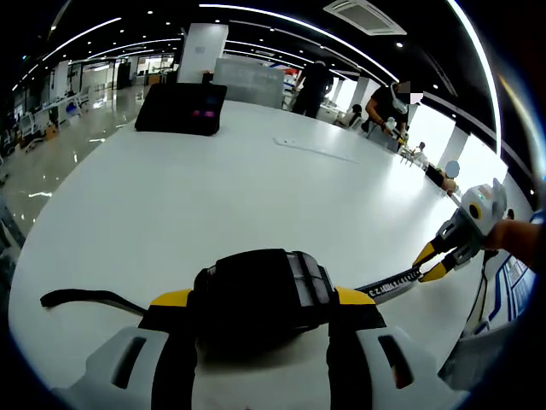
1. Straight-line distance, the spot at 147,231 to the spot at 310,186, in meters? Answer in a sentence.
The spot at 310,186 lies at a distance from the spot at 147,231 of about 0.271 meters.
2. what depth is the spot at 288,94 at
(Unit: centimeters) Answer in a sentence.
The camera is separated from the spot at 288,94 by 297.7 centimeters.
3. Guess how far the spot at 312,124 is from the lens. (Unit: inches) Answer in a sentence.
The camera is separated from the spot at 312,124 by 33.0 inches.
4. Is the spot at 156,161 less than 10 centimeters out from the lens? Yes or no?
No
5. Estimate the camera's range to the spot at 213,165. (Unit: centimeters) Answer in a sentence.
The spot at 213,165 lies at roughly 29.8 centimeters from the camera.
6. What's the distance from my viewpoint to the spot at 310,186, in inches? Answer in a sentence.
The camera is separated from the spot at 310,186 by 12.8 inches.
